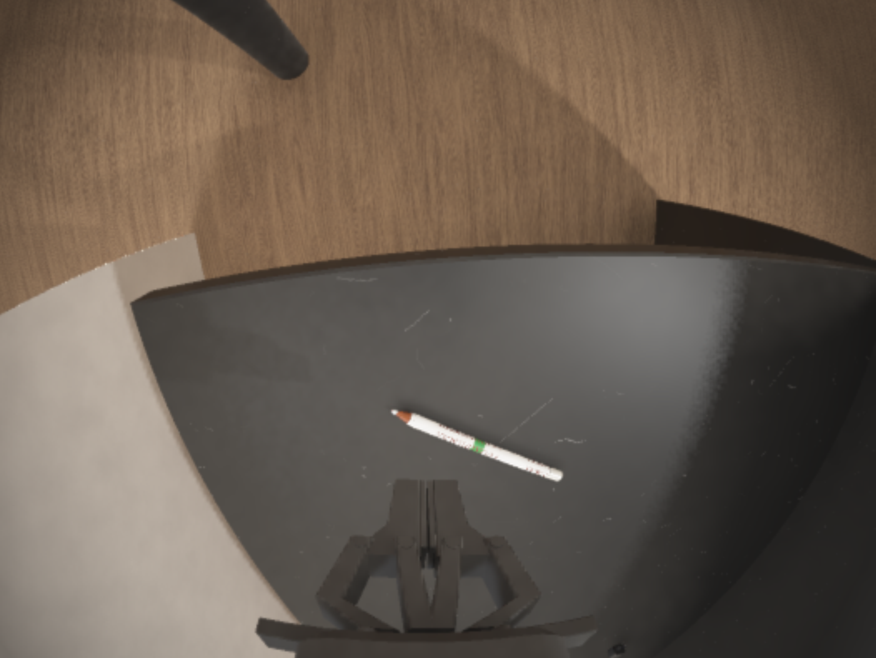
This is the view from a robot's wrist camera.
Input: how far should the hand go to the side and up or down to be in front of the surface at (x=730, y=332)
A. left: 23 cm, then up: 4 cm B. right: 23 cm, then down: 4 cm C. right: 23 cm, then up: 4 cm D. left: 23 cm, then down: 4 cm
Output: C
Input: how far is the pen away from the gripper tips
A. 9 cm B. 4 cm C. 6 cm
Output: A
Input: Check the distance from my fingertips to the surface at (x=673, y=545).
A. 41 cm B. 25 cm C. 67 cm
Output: A
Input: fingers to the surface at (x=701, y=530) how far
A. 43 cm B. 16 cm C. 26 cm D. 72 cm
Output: A
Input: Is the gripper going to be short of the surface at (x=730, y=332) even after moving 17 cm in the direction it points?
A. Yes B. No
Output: B
